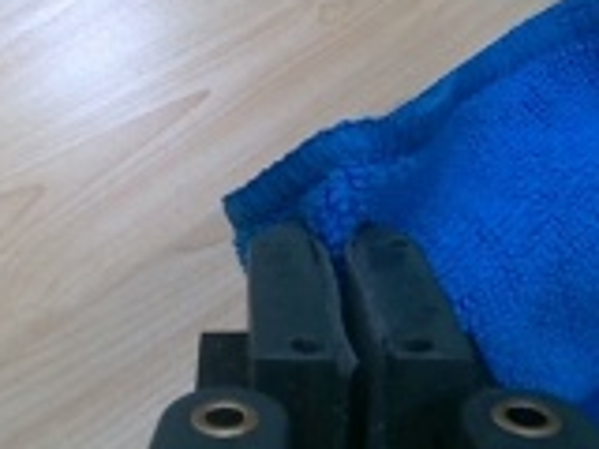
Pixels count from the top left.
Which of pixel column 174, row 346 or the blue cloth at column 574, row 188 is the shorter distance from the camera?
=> blue cloth at column 574, row 188
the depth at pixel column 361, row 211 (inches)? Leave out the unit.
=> 4.7
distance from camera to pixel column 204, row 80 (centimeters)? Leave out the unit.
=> 30.0
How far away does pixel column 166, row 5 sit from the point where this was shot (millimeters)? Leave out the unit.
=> 329
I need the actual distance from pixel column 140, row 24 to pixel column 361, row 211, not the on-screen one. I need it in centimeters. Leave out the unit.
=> 22.7
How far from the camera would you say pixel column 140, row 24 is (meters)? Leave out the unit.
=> 0.320
